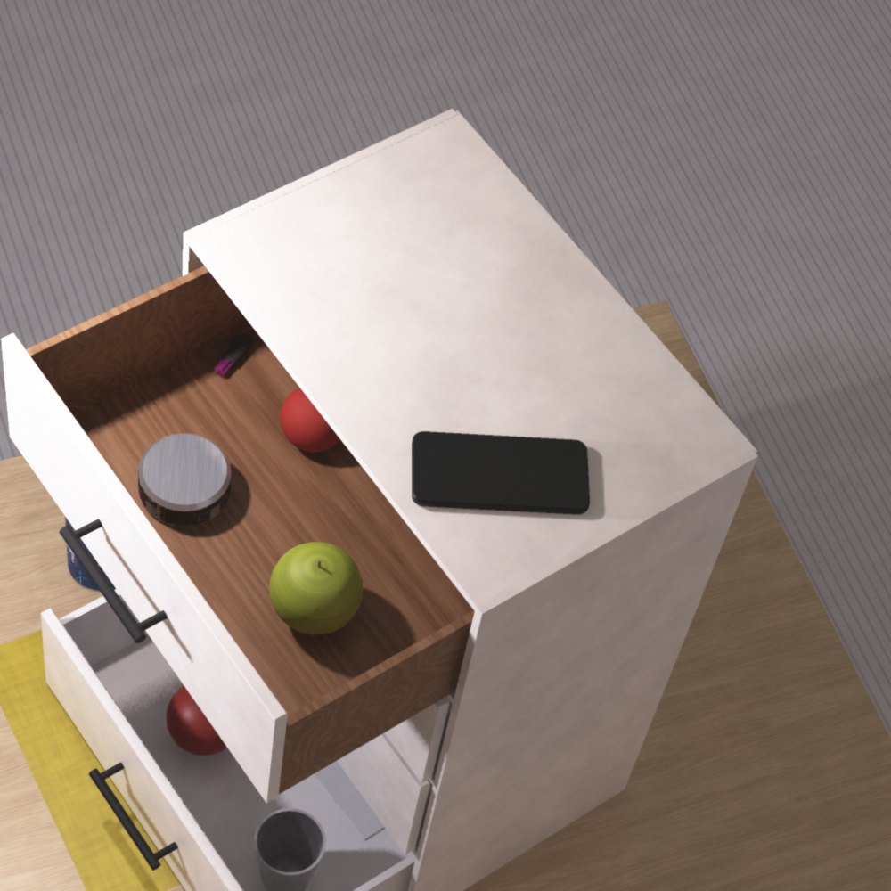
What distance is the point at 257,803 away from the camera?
252.4cm

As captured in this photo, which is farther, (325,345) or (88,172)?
(88,172)

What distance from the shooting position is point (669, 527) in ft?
6.656

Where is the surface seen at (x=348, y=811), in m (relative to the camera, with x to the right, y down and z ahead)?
(-0.106, 0.402, 2.528)

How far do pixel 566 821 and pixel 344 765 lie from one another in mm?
314

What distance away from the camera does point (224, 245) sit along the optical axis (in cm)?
209.4

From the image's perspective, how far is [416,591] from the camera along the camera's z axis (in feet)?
6.913

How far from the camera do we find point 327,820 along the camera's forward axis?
252.2cm

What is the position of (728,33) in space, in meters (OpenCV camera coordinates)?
(0.512, -0.746, 4.162)

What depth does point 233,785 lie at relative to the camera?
2533 mm

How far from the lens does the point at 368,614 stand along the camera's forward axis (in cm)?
208.8

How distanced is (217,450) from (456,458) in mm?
263

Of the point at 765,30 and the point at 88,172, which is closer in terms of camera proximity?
the point at 88,172

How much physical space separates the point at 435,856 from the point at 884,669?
4.266 ft

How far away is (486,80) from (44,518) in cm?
160.6

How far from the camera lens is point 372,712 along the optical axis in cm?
197.2

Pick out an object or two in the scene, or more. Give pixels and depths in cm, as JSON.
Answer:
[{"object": "can", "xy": [184, 479], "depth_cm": 210.5}, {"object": "phone", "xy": [500, 472], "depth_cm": 197.9}]
